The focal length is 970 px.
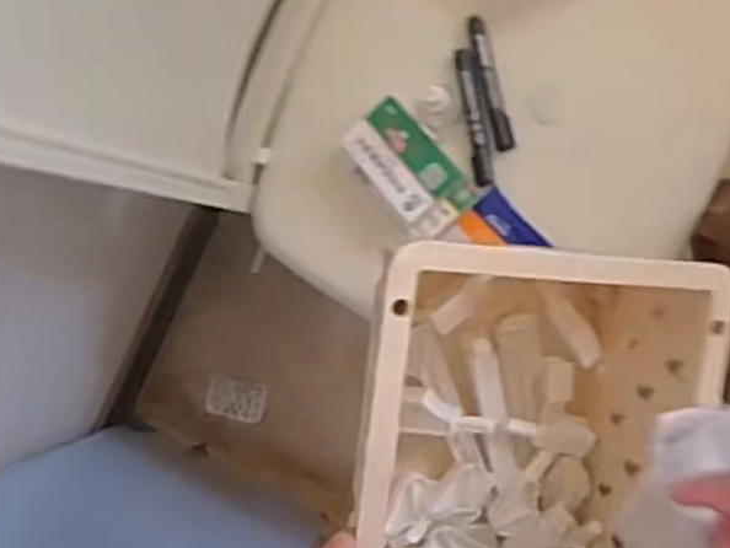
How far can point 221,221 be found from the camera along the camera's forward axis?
1.397 meters

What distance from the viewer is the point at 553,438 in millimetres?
629

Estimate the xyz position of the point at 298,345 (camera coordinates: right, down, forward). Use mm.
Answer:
(-102, 109, 1470)

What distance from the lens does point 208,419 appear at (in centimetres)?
145.4

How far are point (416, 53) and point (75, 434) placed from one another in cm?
66.1

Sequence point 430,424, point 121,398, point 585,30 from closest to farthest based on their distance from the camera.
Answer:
1. point 430,424
2. point 585,30
3. point 121,398

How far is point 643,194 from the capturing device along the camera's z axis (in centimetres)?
96.2

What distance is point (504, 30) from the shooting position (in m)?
0.946

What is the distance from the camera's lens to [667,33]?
3.057 ft

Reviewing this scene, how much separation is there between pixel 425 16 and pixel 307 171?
0.191 meters

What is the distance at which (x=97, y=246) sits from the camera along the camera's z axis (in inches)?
41.79

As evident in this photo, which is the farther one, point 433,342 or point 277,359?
point 277,359

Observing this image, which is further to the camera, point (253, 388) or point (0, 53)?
point (253, 388)

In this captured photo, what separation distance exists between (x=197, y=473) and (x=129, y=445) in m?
0.124

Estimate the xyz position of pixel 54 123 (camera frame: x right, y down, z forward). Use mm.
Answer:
(-230, -111, 727)

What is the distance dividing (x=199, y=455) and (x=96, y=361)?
33.4 centimetres

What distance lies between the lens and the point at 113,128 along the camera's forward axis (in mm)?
797

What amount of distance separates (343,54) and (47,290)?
1.252 ft

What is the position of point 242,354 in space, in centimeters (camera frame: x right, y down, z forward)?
(-18.3, 12.1, 145.5)

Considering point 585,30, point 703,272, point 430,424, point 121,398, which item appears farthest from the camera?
point 121,398

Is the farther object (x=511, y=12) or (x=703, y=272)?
(x=511, y=12)

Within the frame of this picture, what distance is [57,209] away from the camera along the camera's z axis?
3.158ft

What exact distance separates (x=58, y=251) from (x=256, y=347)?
50.9 centimetres
